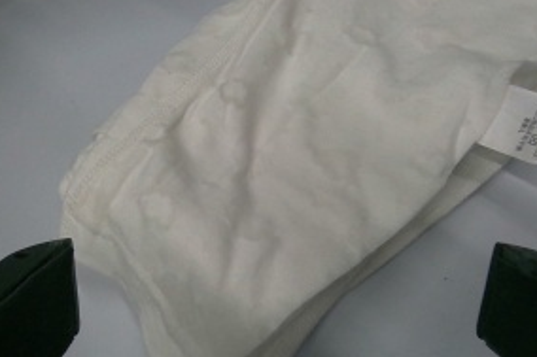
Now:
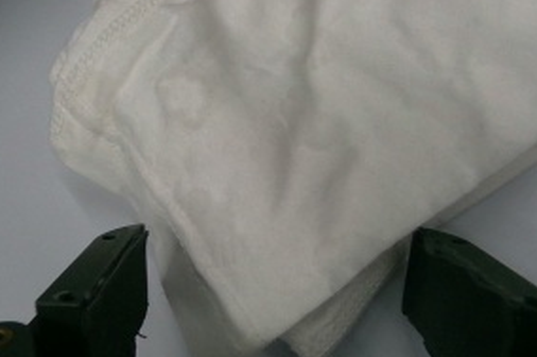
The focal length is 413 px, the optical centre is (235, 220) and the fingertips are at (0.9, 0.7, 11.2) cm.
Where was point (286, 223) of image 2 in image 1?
[229, 294]
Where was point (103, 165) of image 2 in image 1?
[99, 256]
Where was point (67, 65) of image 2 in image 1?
[73, 184]
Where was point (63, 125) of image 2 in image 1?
[70, 228]
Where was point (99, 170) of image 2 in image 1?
[97, 261]
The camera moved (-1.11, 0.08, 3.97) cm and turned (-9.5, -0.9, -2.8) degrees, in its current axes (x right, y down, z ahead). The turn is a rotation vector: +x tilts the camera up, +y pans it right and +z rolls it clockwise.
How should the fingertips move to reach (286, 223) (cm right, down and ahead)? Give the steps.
Same point in image 1: (229, 294)
Lens distortion: small
With the camera's turn undone = (229, 294) rotated by (9.5, 0.9, 2.8) degrees = (234, 225)
Disparity in x = 234 - 286 = -52 px
Pixels from centre = 234 - 235 = -1 px
Depth = (focal length * move right - pixels from centre * move ahead) / disparity = (413 * (-1.11) - (-1) * 3.97) / (-52) = (-458.43 - (-3.97)) / (-52) = -454.46 / (-52) = 8.7 cm
Right of the camera = (x - centre x) * depth / focal length = (286 - 235) * 8.7 / 413 = 1.1 cm
Down from the camera = (y - centre y) * depth / focal length = (223 - 220) * 8.7 / 413 = 0.1 cm
Offset = (right, down, depth) - fingertips = (1.1, 0.1, 8.7) - (0.9, 0.7, 11.2) = (0.2, -0.6, -2.5) cm
Between the fingers? maybe
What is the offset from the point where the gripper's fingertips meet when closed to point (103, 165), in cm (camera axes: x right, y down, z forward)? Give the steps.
Same point in image 1: (99, 256)
Lens distortion: small
With the camera's turn undone = (99, 256) rotated by (9.5, 0.9, 2.8) degrees = (106, 181)
Disparity in y = 181 - 165 = 16 px
Pixels from centre = 181 - 220 = -39 px
Depth = (focal length * move down - pixels from centre * move ahead) / disparity = (413 * 0.08 - (-39) * 3.97) / 16 = (33.04 - (-154.83)) / 16 = 187.87 / 16 = 11.7 cm
Right of the camera = (x - centre x) * depth / focal length = (103 - 235) * 11.7 / 413 = -3.7 cm
Down from the camera = (y - centre y) * depth / focal length = (165 - 220) * 11.7 / 413 = -1.6 cm
Offset = (right, down, depth) - fingertips = (-3.7, -1.6, 11.7) - (0.9, 0.7, 11.2) = (-4.6, -2.3, 0.5) cm
Between the fingers? no
